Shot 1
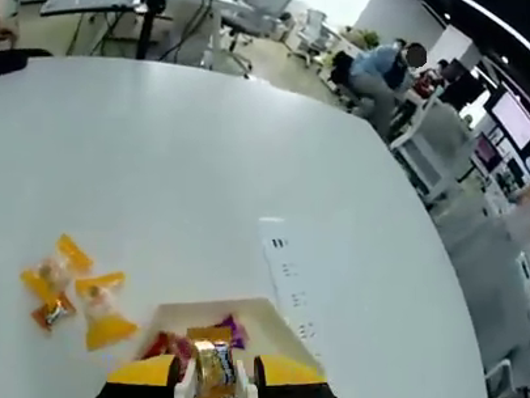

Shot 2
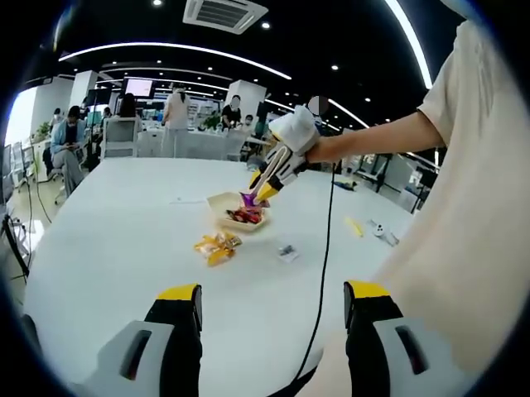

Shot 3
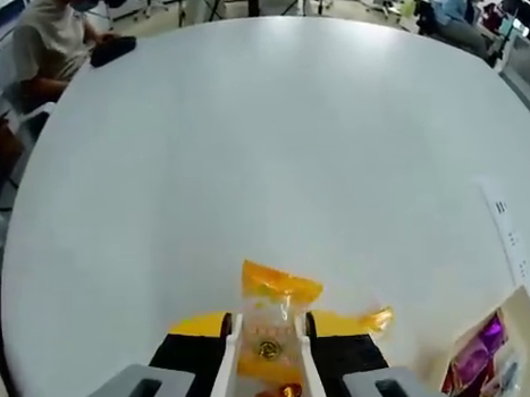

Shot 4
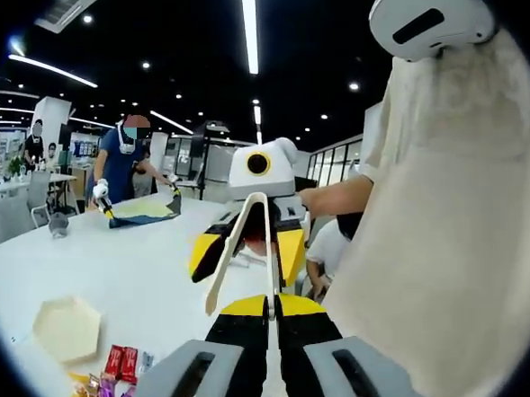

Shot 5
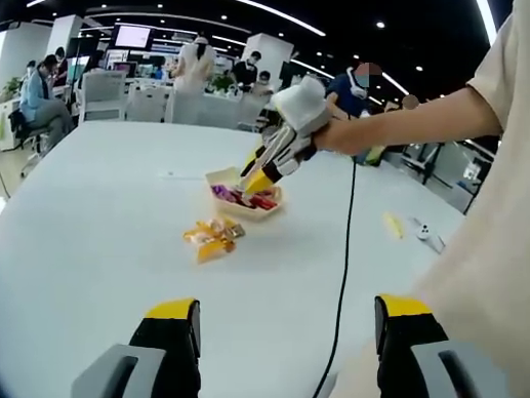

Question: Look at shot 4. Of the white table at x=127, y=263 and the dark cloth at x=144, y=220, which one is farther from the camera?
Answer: The dark cloth.

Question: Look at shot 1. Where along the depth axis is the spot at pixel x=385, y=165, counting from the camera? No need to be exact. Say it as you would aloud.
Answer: Seventy-six centimetres.

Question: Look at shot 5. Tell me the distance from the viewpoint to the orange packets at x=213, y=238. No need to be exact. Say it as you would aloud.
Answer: Thirty-seven centimetres.

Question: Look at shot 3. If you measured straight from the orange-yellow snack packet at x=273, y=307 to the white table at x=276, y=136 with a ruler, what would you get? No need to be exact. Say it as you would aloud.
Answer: Fifteen centimetres.

